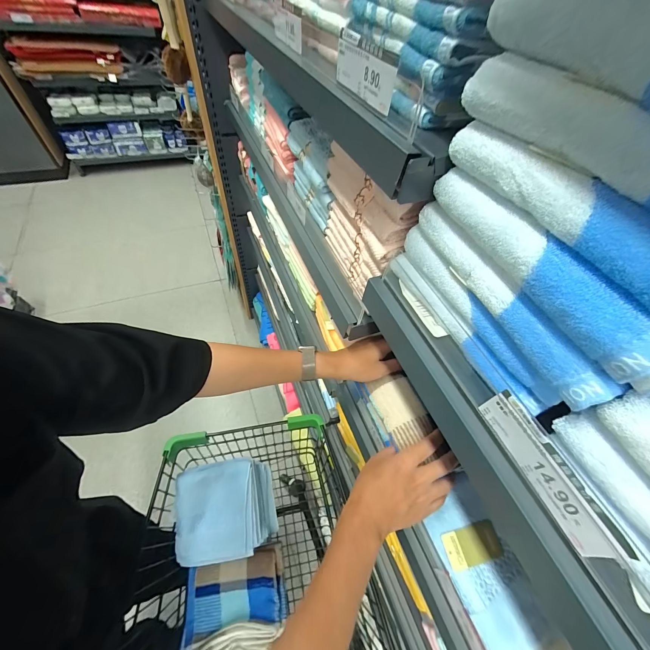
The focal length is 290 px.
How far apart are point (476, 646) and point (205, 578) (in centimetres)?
63.6

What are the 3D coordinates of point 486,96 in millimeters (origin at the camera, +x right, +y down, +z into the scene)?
(97, -137, 172)

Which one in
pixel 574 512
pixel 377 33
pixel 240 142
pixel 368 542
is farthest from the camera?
pixel 240 142

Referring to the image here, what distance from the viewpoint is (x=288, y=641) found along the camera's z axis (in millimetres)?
246

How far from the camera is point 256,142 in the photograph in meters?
0.692

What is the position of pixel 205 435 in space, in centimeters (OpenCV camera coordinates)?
(-27.2, 25.2, 65.5)

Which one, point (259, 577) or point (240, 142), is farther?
point (240, 142)

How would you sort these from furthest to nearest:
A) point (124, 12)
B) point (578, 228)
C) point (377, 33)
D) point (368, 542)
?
point (124, 12) → point (368, 542) → point (377, 33) → point (578, 228)

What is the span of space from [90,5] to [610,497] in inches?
115.52

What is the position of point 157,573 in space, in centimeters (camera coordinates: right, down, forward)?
(-33.3, 49.3, 57.0)

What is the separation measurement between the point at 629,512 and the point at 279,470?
87.1cm

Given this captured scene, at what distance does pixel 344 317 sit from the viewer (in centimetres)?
41.3

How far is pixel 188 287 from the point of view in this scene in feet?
7.084

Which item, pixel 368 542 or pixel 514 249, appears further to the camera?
pixel 368 542

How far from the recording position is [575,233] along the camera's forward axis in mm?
152

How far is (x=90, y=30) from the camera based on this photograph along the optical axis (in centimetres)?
178.6

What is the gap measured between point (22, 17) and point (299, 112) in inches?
98.13

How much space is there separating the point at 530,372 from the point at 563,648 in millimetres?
378

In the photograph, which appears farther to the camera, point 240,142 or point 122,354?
point 240,142

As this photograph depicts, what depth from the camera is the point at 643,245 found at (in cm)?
13.2

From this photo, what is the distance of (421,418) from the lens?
40.2 cm

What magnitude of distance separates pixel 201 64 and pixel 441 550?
47.35 inches

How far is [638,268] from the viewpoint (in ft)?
0.440
